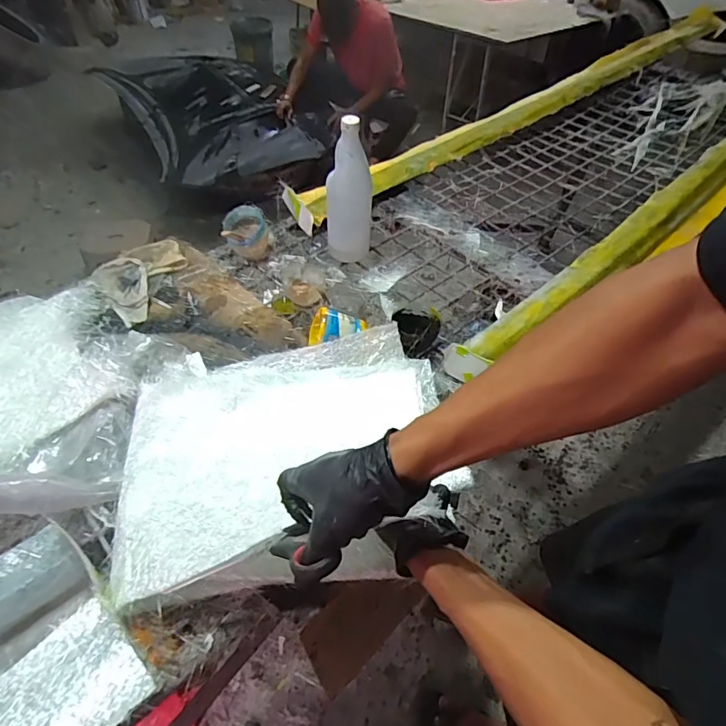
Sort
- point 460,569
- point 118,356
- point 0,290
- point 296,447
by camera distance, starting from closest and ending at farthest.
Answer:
point 460,569, point 296,447, point 118,356, point 0,290

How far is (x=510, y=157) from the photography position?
127.7 centimetres

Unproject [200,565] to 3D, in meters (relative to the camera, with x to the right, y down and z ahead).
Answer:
(-0.164, 0.204, 0.485)

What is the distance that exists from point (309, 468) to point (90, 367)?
44.2 centimetres

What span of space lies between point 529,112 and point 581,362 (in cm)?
130.0

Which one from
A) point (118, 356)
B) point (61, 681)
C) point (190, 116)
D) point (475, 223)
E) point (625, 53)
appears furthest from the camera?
point (190, 116)

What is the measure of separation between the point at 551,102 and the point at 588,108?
0.168 metres

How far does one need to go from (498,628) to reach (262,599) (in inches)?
11.15

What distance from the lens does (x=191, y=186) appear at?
2219mm

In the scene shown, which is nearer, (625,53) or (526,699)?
(526,699)

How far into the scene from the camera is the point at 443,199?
1126mm

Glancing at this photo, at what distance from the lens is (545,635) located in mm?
355

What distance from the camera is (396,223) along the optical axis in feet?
3.448

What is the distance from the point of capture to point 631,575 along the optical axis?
18.87 inches

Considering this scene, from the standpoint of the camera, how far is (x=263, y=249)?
3.100ft

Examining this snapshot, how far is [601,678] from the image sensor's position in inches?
12.76

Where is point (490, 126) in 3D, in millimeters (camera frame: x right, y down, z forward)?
(337, -625, 1269)

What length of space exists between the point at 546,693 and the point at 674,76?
6.199ft

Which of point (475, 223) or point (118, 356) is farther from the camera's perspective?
point (475, 223)

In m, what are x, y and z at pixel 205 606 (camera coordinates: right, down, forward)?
(-0.174, 0.268, 0.531)

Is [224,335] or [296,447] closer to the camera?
[296,447]

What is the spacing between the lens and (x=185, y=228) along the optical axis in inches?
91.79

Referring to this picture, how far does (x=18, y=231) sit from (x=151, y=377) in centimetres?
215.2
